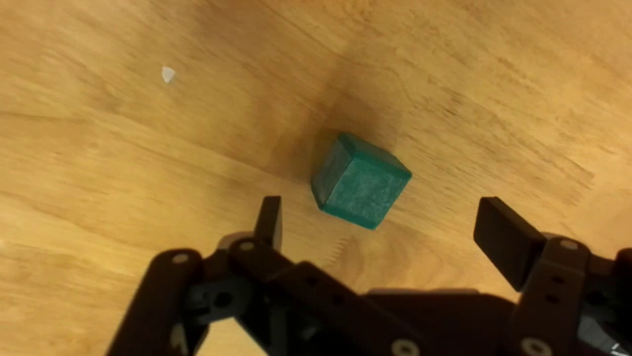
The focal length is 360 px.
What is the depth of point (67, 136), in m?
0.151
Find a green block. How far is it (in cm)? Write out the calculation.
Location: (361, 179)
Edge pixels: (324, 162), (392, 204)
Size in pixels = √((392 − 324)² + (204 − 162)²) = 80 px
Actual size ≈ 3.8 cm
Distance = focal length × actual size ÷ size in pixels = 360 × 3.8 ÷ 80 = 17.1 cm
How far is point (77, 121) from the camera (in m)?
0.150
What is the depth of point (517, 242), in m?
0.131
